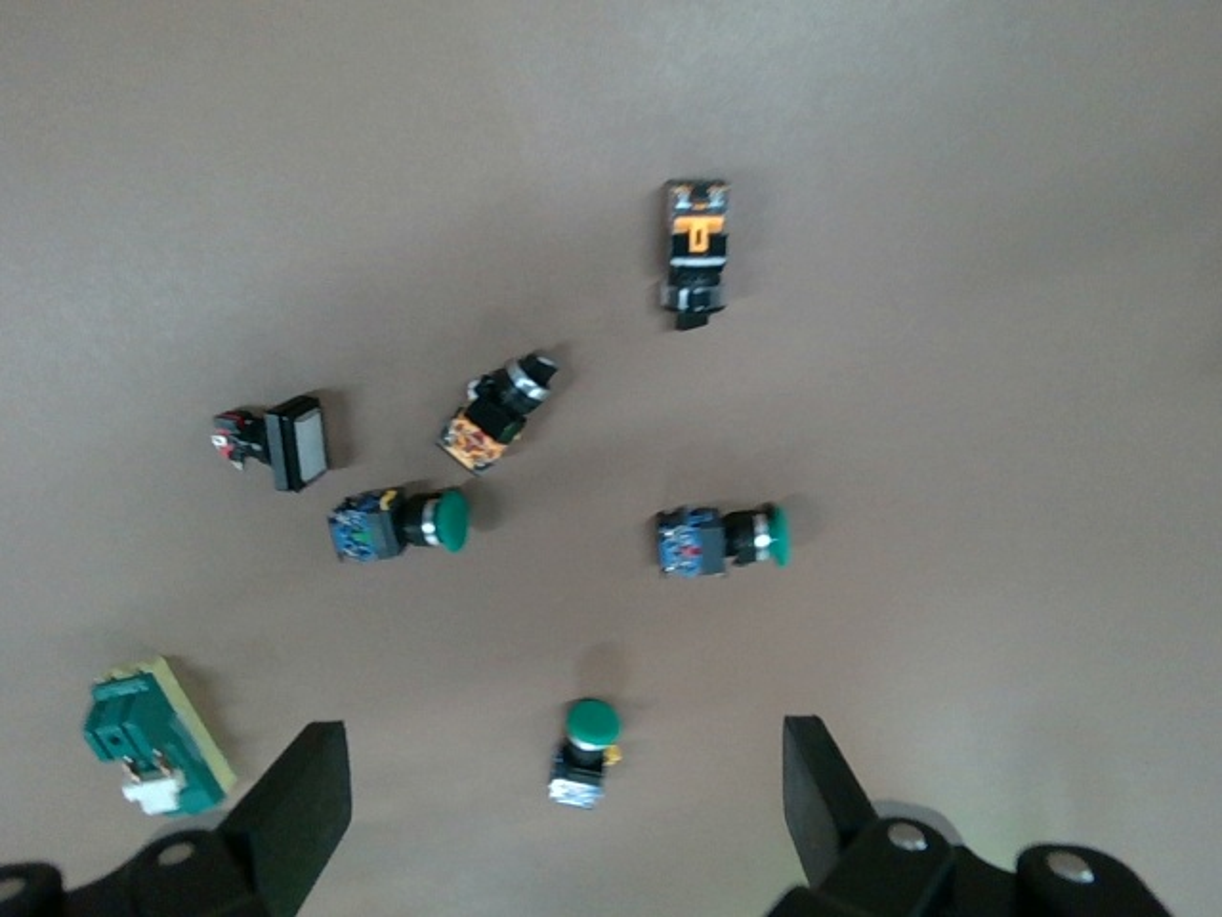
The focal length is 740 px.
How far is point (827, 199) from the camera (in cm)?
39.5
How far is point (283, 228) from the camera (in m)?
0.407
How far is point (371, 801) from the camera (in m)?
0.576
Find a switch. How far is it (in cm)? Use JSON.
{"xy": [147, 734], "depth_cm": 49.8}
